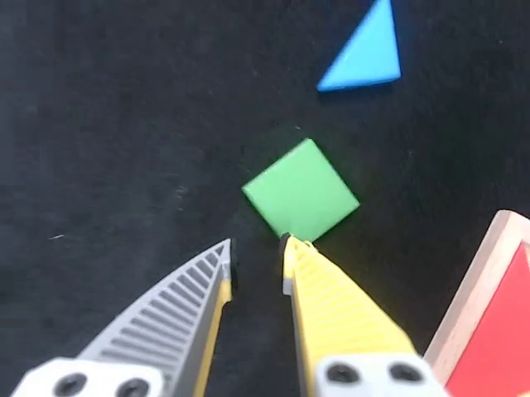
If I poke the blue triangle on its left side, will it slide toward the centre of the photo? No
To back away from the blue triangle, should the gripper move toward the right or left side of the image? Left
